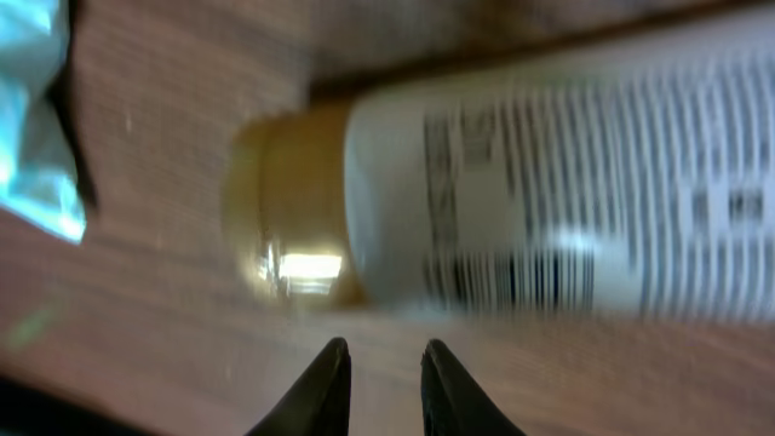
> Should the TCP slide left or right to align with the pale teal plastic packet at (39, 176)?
left
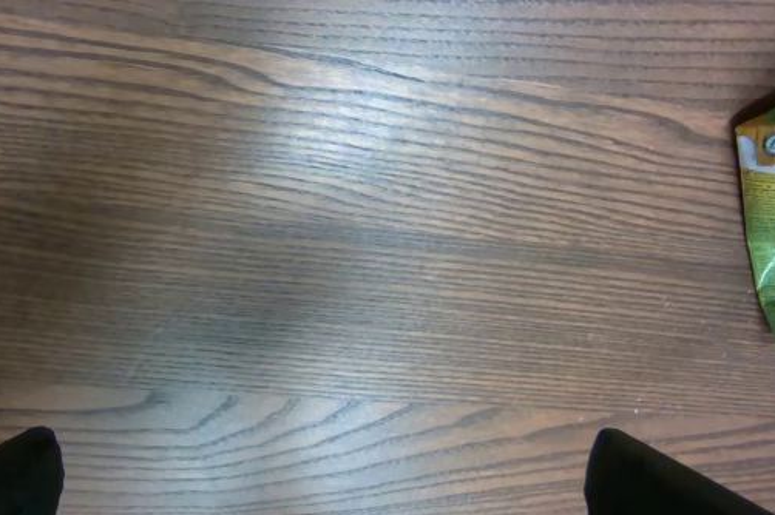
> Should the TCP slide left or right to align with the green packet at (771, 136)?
right
